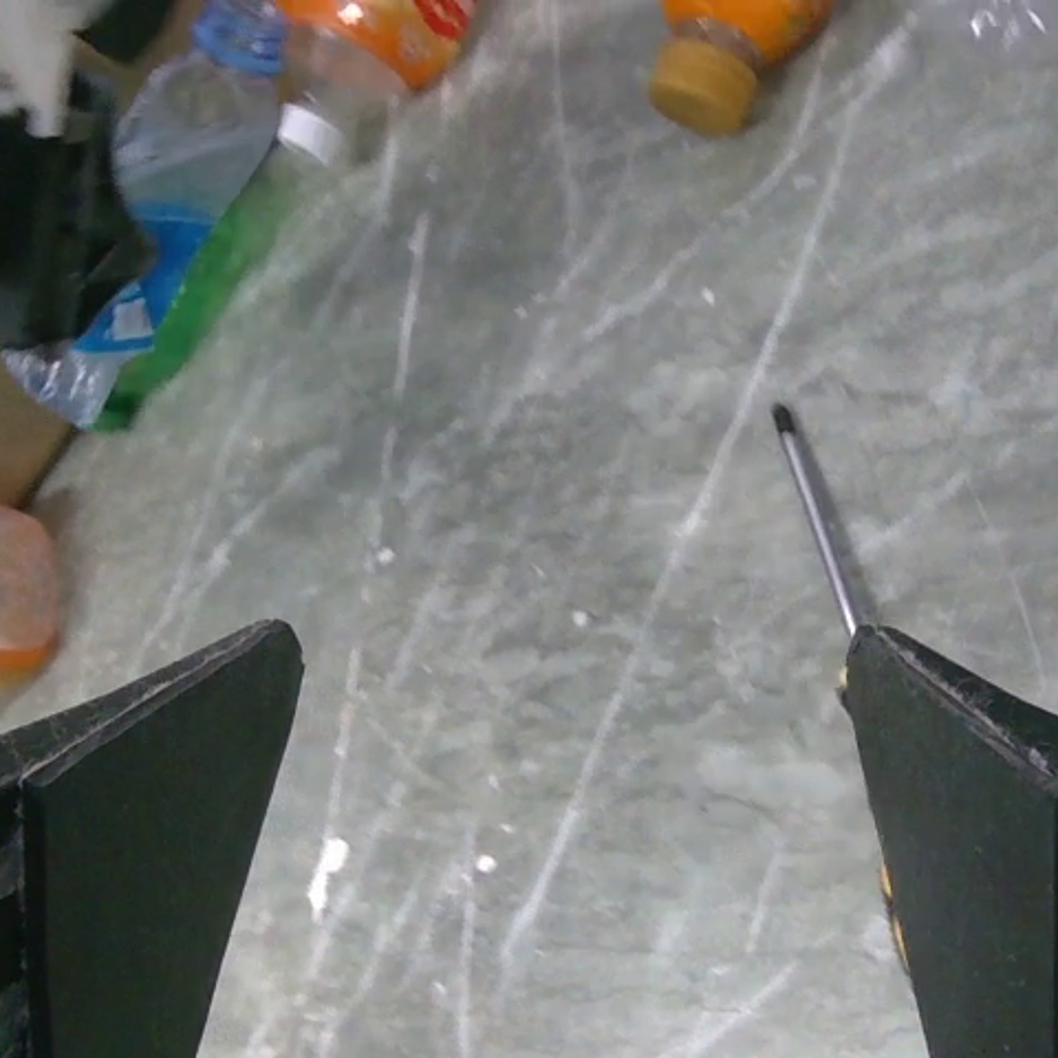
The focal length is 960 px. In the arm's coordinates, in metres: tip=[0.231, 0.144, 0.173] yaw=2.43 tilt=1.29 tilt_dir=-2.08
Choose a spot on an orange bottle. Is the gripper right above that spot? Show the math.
Orange bottle: at (726, 56)
Going straight down, the gripper lands at: (908, 754)
Gap right in the picture ≈ -0.030 m
Gap up in the picture ≈ 0.249 m
Picture right, in the arm's axes = (cos(yaw), sin(yaw)) = (cos(2.43), sin(2.43)) = (-0.757, 0.653)
Picture up, in the arm's axes = (-sin(yaw), cos(yaw)) = (-0.653, -0.757)
Move = gap right × picture right + gap up × picture up = -0.030 × (-0.757, 0.653) + 0.249 × (-0.653, -0.757) = (-0.140, -0.208) m
New position = tip + move = (0.231, 0.144) + (-0.140, -0.208) = (0.091, -0.064) m
Length of the move = √((-0.140)² + (-0.208)²) = 0.251 m
Lined up (within 0.02 m)? 0.251 ≥ 0.02, so no
